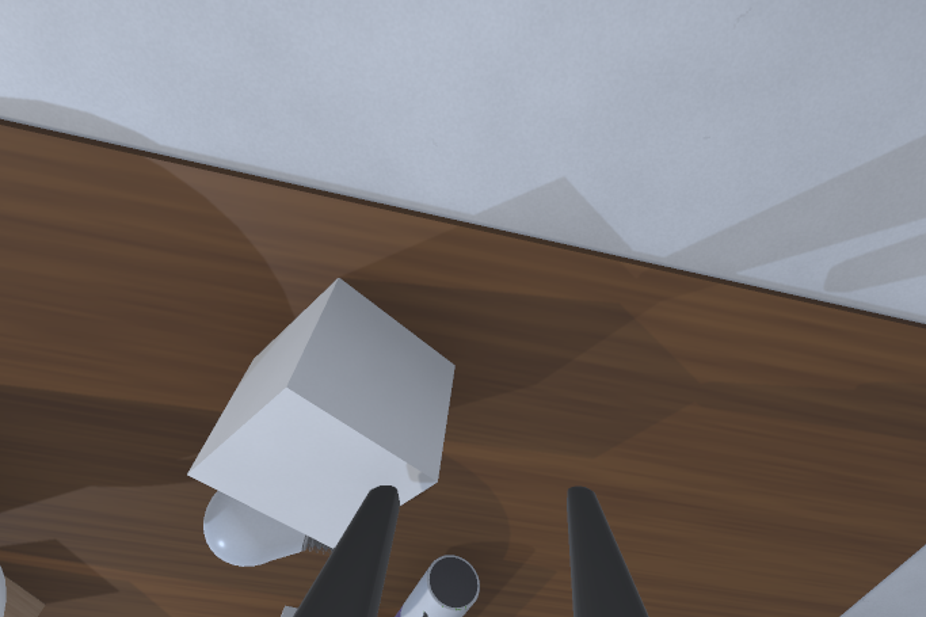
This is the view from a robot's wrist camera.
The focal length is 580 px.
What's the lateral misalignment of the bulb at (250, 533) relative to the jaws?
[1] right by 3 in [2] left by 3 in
2

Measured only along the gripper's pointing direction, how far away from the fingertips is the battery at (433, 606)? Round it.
1 in

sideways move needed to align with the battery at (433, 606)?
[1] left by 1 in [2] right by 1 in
1

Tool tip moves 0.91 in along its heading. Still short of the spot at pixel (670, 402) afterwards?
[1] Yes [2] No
1

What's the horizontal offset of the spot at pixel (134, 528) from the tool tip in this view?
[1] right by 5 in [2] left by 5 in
2

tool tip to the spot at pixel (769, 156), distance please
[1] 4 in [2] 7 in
1

